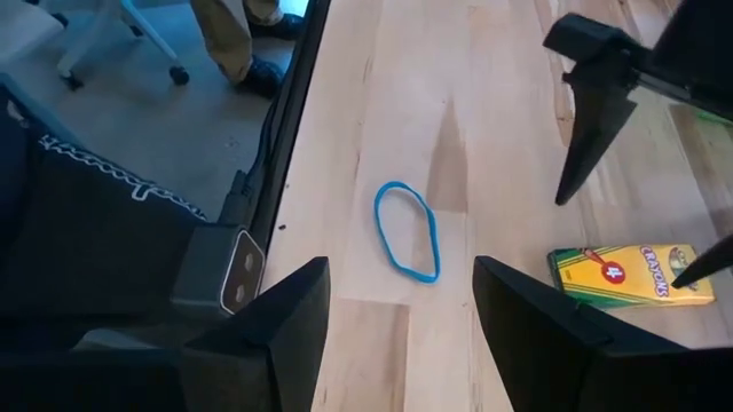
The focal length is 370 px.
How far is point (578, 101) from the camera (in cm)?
21.0
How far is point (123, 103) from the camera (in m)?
1.360
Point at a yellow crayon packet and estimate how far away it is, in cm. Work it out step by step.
Location: (616, 276)
Edge pixels: (630, 246), (632, 305)
Size in pixels = √((632 − 630)² + (305 − 246)²) = 59 px
Physical size ≈ 3.8 cm
Distance from the camera = focal length × physical size ÷ size in pixels = 370 × 3.8 ÷ 59 = 23.8 cm
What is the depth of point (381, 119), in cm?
30.5
